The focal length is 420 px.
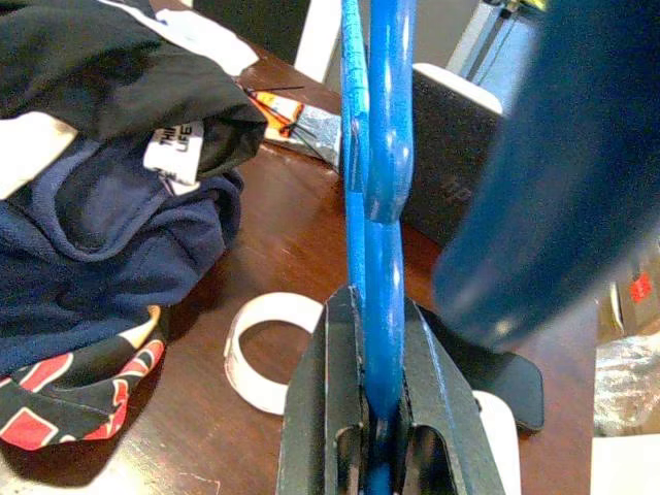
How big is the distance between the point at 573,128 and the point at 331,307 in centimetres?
5.6

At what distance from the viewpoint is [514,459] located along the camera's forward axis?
24.6 cm

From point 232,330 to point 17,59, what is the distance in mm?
182

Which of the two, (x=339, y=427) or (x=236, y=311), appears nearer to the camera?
(x=339, y=427)

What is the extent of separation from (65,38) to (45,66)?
0.02 metres

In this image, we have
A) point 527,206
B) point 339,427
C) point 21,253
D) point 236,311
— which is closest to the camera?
point 339,427

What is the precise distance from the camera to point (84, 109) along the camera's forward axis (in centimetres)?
21.0

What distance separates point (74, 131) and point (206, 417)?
0.562ft

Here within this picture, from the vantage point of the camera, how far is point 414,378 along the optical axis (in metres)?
0.07

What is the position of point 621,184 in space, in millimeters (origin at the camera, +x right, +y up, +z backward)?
(46, 9, -66)

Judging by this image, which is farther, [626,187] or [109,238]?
[109,238]

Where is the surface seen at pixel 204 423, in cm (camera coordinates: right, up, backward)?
(-7.2, -10.4, -23.9)

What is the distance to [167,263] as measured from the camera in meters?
0.26

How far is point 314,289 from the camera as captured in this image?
349mm

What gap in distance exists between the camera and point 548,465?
30.2 centimetres

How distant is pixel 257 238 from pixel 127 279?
14.8cm

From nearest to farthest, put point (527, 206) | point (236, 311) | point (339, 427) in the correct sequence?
point (339, 427) → point (527, 206) → point (236, 311)

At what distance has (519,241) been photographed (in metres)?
0.09

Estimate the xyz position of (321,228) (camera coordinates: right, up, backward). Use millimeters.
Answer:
(-9, 15, -414)

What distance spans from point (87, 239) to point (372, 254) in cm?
20.3

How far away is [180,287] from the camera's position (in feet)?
0.87

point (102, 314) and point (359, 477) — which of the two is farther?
point (102, 314)

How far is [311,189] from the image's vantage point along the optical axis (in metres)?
0.46
